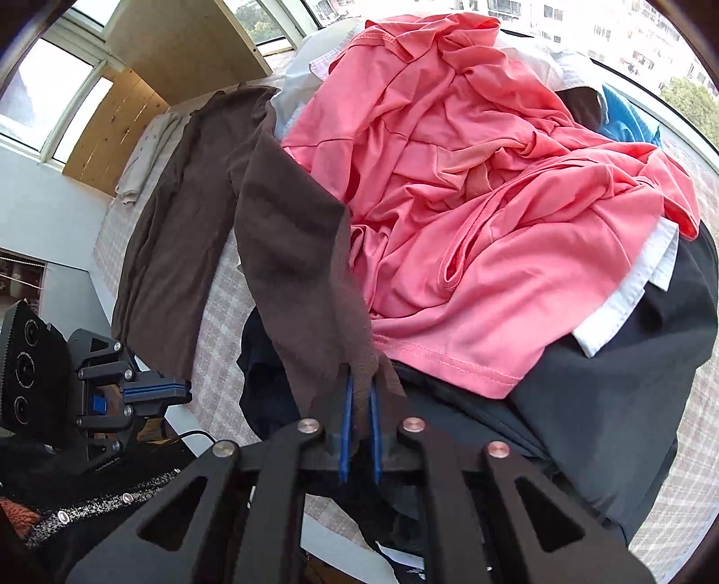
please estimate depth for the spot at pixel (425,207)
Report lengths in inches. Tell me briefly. About 7.0 inches.
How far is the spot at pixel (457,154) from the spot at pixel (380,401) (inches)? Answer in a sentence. I get 6.5 inches.
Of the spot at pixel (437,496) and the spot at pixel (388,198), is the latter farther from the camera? Yes
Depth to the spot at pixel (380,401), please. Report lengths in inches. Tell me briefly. Looks like 3.6 inches.
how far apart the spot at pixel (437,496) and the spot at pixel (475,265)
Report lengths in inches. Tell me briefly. Looks like 4.5 inches.
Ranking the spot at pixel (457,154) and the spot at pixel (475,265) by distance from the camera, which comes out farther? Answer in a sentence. The spot at pixel (457,154) is the farther one.
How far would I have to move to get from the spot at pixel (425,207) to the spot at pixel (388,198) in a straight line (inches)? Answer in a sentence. I'd say 1.0 inches.
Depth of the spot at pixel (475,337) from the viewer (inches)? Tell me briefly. Depth: 5.0 inches.
